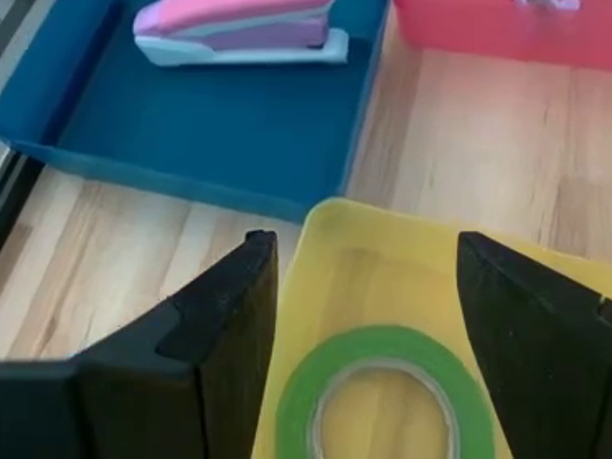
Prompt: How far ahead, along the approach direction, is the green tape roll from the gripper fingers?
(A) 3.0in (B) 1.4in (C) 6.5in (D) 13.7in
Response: C

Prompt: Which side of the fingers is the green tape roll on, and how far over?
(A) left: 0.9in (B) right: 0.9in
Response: B

